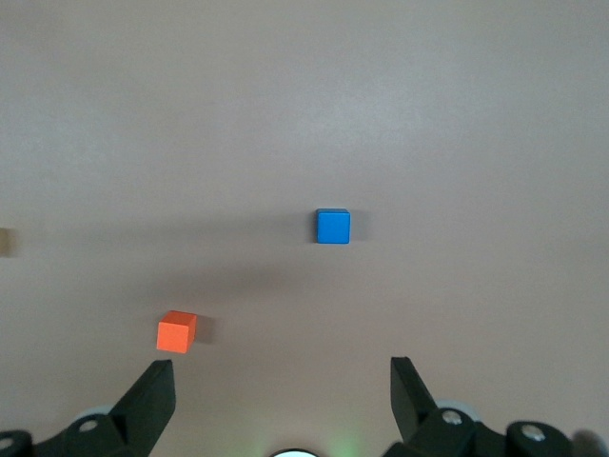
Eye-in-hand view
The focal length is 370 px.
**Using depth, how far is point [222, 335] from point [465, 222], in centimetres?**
46.4 cm

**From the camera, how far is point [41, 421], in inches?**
26.9 in

